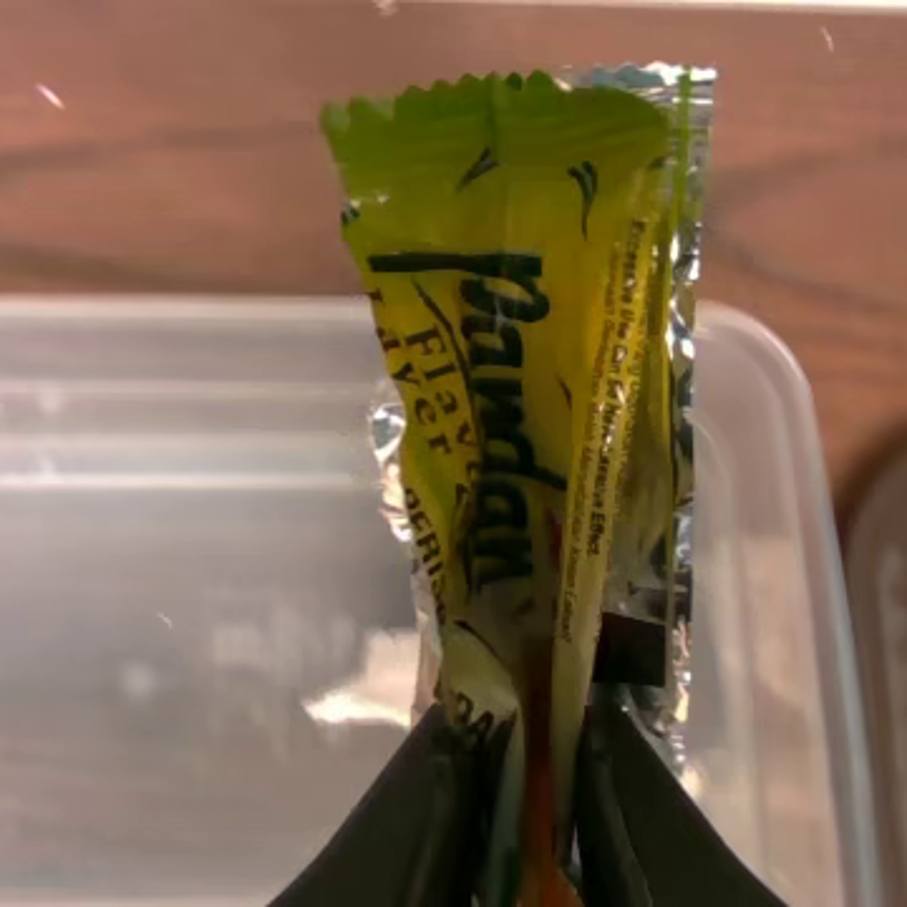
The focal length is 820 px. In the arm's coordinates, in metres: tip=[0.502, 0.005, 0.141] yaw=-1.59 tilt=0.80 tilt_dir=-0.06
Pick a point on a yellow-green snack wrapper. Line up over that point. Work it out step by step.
Yellow-green snack wrapper: at (520, 492)
Going straight down, the gripper lands at: (510, 744)
Offset right in the image ≈ 0.000 m
Offset up in the image ≈ 0.024 m
Image right, in the arm's axes = (cos(yaw), sin(yaw)) = (cos(-1.59), sin(-1.59)) = (-0.019, -1.000)
Image up, in the arm's axes = (-sin(yaw), cos(yaw)) = (1.000, -0.019)
Move = offset right × image right + offset up × image up = 0.000 × (-0.019, -1.000) + 0.024 × (1.000, -0.019) = (0.024, 0.000) m
Target = tip + move = (0.502, 0.005) + (0.024, 0.000) = (0.526, 0.005) m
Distance to move = √(0.024² + 0.000²) = 0.024 m
Lined up already (within 0.02 m)? 0.024 ≥ 0.02, so no
